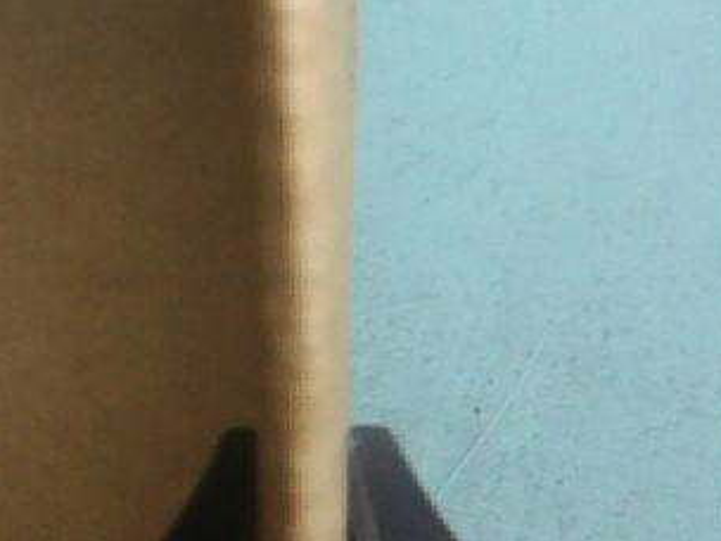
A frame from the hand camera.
the surface at (691, 444) z distance from camera - 0.369 m
the surface at (368, 105) distance from viewpoint - 0.384 m
lens-to-surface at (674, 200) distance - 0.391 m
range to the surface at (527, 530) - 0.355 m
